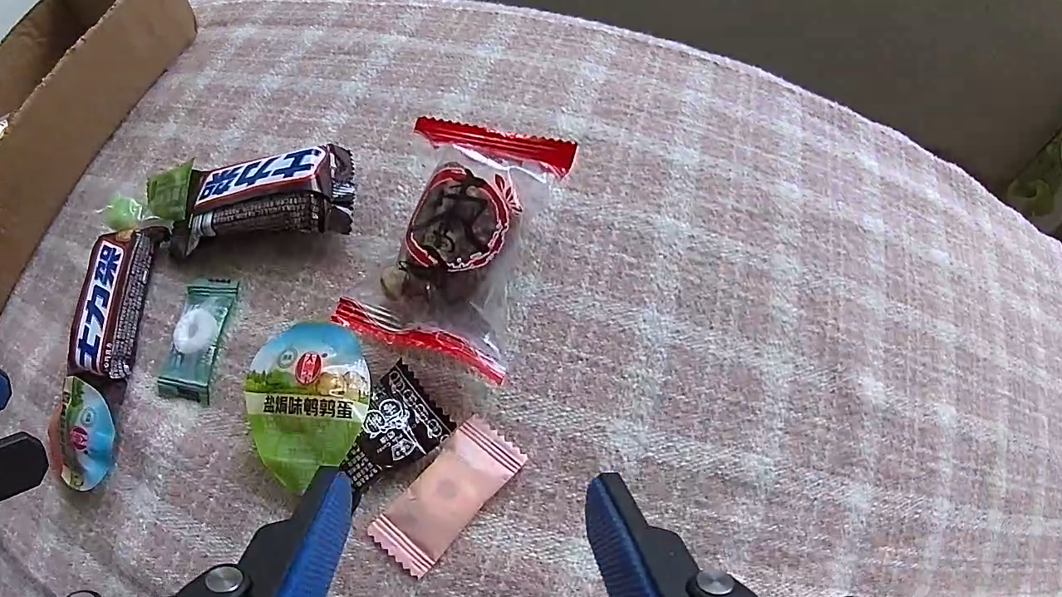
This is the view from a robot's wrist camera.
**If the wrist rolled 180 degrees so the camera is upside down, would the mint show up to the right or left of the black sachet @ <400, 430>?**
Right.

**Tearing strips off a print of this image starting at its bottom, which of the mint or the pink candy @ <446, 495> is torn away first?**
The pink candy.

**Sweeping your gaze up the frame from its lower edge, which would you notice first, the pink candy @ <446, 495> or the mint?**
The pink candy.

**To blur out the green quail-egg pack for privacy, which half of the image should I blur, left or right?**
Left.

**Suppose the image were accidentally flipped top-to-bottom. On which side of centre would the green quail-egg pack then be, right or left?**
Left.

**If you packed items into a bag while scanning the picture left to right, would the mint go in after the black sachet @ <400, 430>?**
No.

